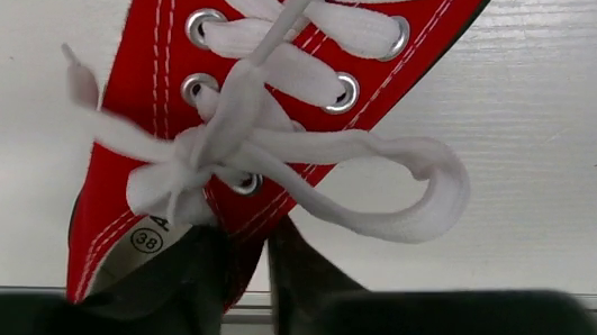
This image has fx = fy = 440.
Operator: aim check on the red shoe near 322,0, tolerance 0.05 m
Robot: No.
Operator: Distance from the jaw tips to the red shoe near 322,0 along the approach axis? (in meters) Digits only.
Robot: 0.006
